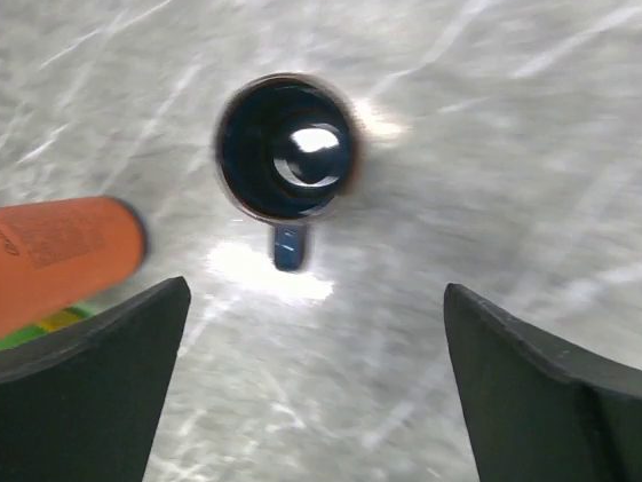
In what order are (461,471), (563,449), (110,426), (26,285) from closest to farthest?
(563,449), (110,426), (26,285), (461,471)

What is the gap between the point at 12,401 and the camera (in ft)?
0.231

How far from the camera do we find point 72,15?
270 millimetres

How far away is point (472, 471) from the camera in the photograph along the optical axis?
0.287 m

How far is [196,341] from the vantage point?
0.295 metres

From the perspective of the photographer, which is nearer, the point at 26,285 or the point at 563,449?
the point at 563,449

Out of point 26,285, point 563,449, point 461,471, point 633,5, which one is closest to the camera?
point 563,449

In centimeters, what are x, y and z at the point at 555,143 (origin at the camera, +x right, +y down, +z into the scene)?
(13.3, -5.5, 24.9)

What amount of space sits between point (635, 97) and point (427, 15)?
0.124 meters

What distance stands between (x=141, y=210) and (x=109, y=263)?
51 mm

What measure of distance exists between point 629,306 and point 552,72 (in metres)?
0.144

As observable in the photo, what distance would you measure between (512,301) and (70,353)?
24.3 centimetres

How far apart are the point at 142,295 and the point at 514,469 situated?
0.101 m

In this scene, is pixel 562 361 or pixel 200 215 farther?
pixel 200 215

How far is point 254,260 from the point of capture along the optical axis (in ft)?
0.921

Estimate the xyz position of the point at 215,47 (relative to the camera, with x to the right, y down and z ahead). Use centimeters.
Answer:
(-6.2, -11.4, 26.2)

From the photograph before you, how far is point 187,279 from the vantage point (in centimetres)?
28.8

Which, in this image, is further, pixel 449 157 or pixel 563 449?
pixel 449 157

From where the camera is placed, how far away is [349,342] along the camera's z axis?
11.12 inches

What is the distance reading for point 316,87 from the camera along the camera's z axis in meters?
0.185

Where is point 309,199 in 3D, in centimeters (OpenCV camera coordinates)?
(-0.7, -2.4, 26.2)

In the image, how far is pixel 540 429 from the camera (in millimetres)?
78

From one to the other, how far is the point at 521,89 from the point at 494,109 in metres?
0.018
